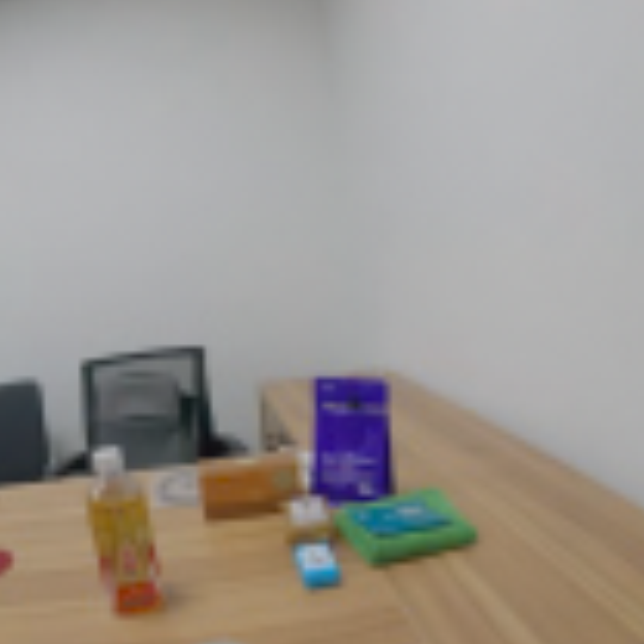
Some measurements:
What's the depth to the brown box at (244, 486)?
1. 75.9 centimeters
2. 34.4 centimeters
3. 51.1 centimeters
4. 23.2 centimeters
1. 75.9 centimeters
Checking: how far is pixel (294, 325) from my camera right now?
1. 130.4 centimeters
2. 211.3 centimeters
2. 211.3 centimeters
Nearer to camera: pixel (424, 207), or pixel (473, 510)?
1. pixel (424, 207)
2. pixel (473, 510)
2. pixel (473, 510)
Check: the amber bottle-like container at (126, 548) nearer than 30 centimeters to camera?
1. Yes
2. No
2. No
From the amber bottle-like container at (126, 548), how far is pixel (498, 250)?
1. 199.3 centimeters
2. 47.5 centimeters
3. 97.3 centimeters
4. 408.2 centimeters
3. 97.3 centimeters
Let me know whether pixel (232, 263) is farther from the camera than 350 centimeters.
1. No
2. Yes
1. No
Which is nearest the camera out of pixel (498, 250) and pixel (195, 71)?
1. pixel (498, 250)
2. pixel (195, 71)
1. pixel (498, 250)
